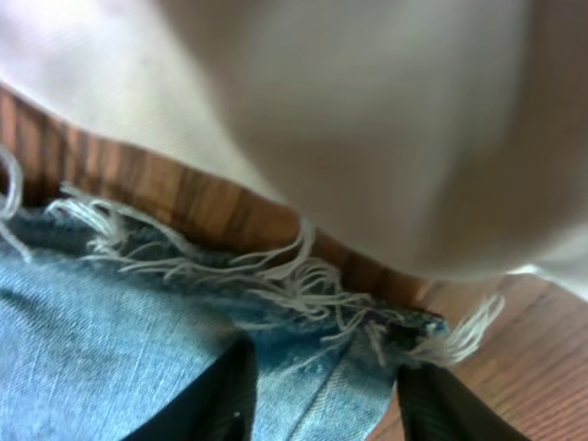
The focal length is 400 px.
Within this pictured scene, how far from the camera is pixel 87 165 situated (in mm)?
71

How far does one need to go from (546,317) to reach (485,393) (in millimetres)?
32

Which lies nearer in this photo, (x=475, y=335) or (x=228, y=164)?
(x=228, y=164)

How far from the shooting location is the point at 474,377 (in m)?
0.099

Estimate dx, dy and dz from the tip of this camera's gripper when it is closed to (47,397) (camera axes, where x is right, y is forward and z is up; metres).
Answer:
(-0.068, 0.007, -0.009)

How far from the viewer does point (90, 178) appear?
7.2 centimetres

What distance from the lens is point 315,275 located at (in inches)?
3.12

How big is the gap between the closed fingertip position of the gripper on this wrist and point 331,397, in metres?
0.011

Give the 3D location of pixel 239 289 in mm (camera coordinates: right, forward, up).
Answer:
(-11, 82, -14)

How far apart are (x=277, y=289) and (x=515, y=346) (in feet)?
0.191

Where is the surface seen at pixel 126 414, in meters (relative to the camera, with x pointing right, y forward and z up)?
(-0.043, 0.105, -0.050)

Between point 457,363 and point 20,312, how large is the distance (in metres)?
0.098

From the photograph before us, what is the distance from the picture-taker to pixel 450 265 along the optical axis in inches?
1.84

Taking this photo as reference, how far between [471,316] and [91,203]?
0.262 ft

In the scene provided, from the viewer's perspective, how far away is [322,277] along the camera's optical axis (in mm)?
80

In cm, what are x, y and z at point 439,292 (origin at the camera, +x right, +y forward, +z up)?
(3.0, 8.1, -1.5)

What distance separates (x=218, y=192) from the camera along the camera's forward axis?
71 mm

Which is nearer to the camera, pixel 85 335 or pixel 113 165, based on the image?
pixel 113 165

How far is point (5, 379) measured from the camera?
0.099 m

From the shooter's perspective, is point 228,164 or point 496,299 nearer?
point 228,164

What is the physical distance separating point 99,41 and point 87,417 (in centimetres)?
9.7

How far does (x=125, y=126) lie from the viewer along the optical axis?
0.056m

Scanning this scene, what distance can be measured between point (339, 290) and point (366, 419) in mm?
45

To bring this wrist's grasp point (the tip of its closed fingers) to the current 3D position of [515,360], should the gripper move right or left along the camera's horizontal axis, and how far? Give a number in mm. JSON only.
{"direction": "right", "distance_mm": 47}
